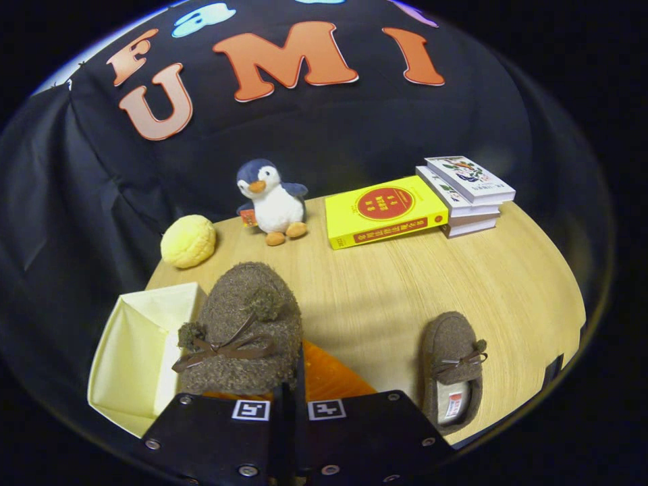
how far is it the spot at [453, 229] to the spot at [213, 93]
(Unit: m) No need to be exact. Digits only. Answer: 0.78
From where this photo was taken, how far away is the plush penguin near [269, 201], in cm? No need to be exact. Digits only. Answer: 49
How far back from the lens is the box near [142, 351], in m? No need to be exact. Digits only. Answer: 0.25
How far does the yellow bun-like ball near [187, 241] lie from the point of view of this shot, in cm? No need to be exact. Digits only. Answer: 48
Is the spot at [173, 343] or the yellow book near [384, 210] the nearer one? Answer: spot at [173, 343]
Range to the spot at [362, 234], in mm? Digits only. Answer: 453
